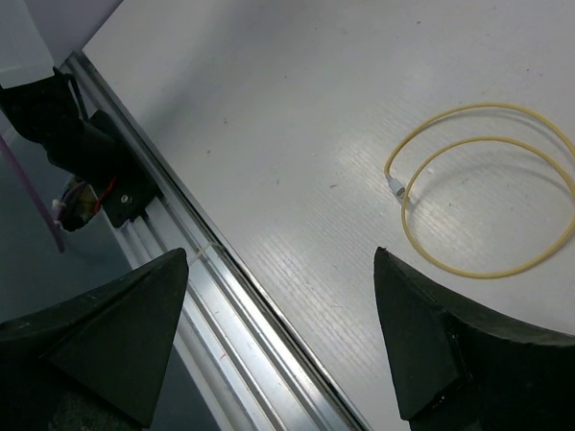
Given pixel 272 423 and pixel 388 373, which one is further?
pixel 272 423

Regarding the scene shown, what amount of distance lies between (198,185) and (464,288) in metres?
0.282

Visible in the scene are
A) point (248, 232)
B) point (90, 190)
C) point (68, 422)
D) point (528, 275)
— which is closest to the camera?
point (68, 422)

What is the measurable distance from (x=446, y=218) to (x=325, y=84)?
0.184 metres

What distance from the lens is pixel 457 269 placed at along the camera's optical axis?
272mm

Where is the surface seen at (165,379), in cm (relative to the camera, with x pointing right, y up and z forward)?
(-11.3, -15.3, 35.1)

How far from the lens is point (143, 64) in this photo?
54.3 cm

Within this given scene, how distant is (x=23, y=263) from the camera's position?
1.681 feet

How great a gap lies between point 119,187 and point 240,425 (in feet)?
0.996

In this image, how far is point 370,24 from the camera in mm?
380

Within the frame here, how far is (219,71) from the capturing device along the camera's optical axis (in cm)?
46.3

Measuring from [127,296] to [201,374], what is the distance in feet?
0.882

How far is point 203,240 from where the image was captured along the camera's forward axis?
38.5 cm

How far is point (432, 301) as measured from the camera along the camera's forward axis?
0.090 metres

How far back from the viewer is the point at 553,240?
251 millimetres

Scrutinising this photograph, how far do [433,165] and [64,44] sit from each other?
64.7cm

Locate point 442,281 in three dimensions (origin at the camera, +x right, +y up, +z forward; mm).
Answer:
(113, -48, 274)

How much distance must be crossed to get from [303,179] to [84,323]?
0.288 meters

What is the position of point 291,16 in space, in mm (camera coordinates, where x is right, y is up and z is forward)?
(4, 232, 437)

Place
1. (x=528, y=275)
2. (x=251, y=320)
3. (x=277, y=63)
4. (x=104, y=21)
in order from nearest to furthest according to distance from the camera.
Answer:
1. (x=528, y=275)
2. (x=251, y=320)
3. (x=277, y=63)
4. (x=104, y=21)

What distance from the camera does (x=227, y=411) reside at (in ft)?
1.033

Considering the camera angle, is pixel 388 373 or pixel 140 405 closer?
pixel 140 405

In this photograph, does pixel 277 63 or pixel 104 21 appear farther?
pixel 104 21
